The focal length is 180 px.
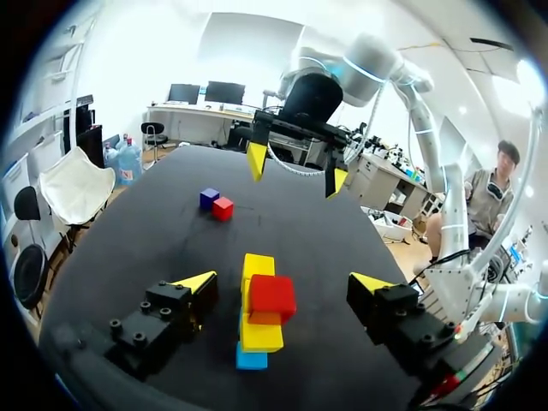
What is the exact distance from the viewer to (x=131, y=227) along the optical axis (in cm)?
24.5

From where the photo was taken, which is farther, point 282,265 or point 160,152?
point 160,152

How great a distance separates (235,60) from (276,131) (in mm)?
3168

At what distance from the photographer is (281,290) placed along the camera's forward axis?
123 mm

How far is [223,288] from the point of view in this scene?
0.745ft

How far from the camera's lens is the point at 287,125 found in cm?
22.7

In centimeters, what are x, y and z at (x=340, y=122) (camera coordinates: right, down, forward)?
(98.4, -148.0, 269.4)

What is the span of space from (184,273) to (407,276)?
2025 millimetres

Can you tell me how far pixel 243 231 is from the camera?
0.34 m

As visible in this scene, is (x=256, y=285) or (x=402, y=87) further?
(x=402, y=87)

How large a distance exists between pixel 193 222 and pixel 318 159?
2964mm

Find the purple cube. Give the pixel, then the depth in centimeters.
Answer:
(210,198), 34.1 centimeters

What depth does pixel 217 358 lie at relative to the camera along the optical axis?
14.2 cm

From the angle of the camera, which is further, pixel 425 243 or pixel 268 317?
pixel 425 243

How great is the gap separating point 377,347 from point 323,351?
3.78 inches

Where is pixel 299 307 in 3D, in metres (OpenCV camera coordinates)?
(0.025, 0.143, 0.233)

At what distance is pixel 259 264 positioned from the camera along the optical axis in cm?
17.3

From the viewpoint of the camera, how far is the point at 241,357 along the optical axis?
0.13m
